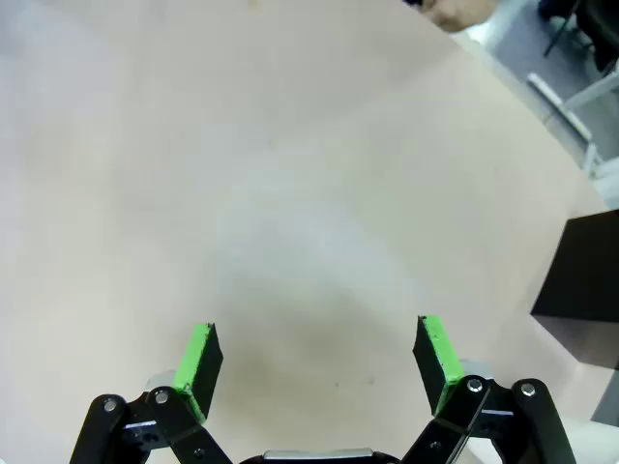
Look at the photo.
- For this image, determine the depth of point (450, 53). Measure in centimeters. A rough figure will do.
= 29
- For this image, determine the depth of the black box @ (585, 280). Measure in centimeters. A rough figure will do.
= 23
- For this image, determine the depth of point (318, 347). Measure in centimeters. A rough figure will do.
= 25
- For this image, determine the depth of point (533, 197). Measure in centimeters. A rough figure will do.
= 29
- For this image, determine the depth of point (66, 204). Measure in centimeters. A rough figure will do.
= 23
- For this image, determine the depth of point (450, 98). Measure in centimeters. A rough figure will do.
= 28
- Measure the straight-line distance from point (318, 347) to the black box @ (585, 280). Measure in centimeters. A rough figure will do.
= 23
